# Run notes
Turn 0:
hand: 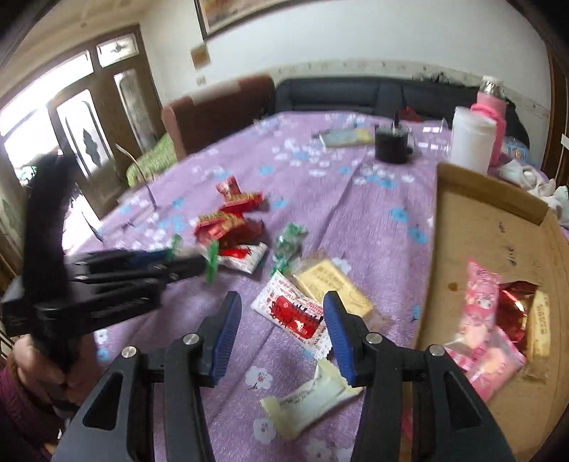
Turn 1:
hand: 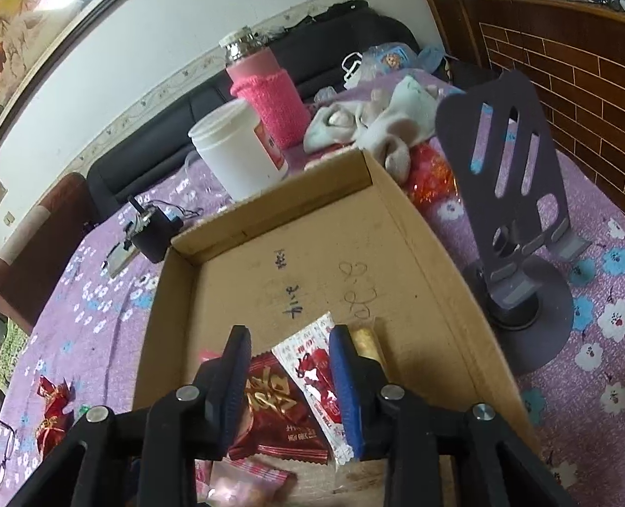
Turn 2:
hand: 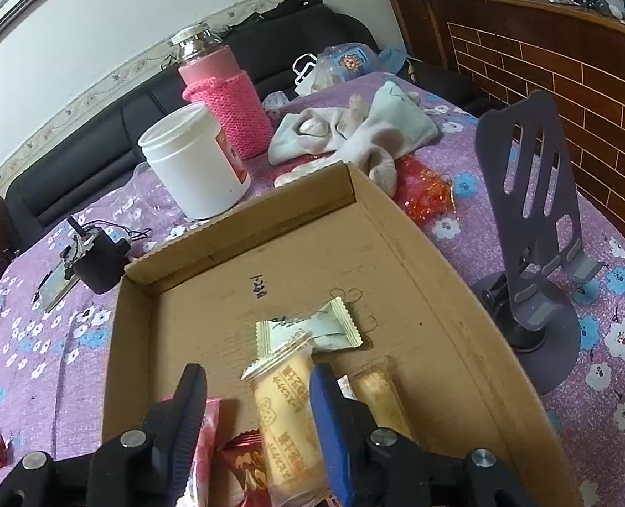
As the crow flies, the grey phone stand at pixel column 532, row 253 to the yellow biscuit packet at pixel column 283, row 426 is 130 mm.
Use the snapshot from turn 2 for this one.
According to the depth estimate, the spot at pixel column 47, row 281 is 395 mm from the camera.
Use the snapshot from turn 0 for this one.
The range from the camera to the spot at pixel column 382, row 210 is 228 mm.
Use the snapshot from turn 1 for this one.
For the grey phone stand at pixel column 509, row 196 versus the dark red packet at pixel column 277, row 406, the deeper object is the dark red packet.
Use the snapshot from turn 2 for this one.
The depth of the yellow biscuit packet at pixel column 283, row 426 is 135 mm.
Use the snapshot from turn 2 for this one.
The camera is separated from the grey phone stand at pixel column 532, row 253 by 120 mm.
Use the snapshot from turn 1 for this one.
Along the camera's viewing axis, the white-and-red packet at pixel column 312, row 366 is 145 mm out.
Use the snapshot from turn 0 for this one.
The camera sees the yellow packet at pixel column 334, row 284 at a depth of 169 mm.
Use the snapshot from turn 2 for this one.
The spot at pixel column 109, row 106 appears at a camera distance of 1199 mm.
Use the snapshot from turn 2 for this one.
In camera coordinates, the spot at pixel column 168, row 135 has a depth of 283 mm.
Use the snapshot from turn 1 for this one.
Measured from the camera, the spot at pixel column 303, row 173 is 251 mm away.
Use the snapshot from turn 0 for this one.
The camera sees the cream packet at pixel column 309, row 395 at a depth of 104 mm.
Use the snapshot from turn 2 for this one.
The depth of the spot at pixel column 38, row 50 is 980 mm.
